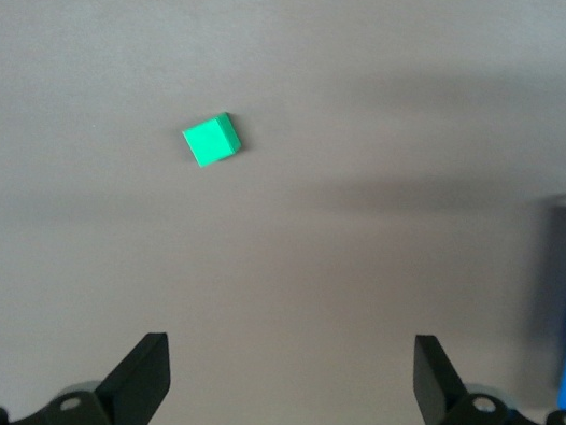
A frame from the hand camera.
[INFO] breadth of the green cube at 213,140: 0.04 meters
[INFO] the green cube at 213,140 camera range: 0.36 meters
